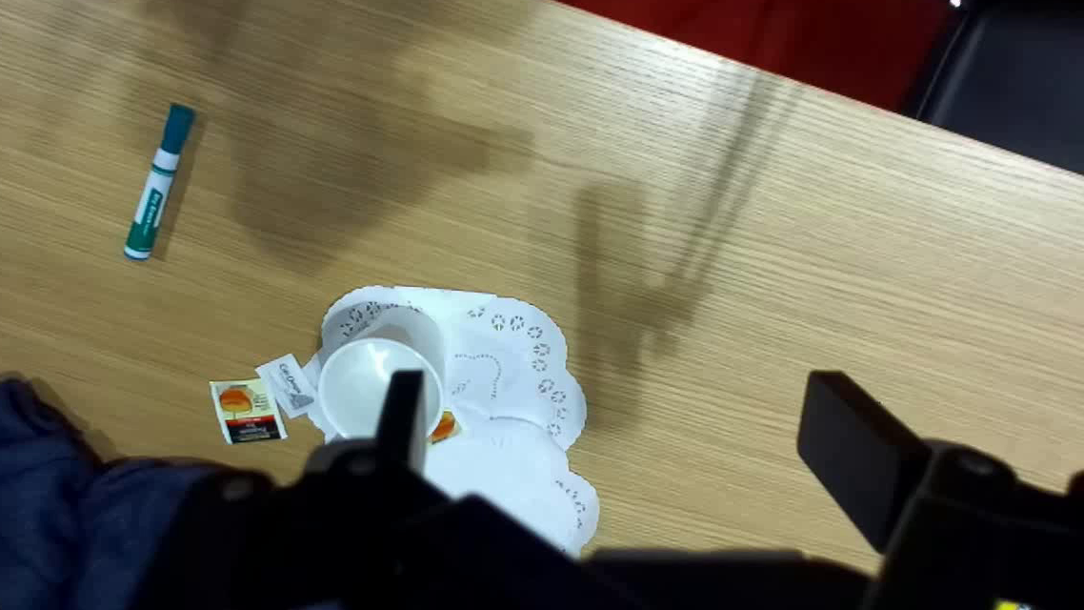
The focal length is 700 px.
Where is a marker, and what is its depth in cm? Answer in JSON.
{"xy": [142, 237], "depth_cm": 56.6}
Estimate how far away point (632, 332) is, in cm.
59.4
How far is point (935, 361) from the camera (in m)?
0.585
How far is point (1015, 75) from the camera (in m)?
0.741
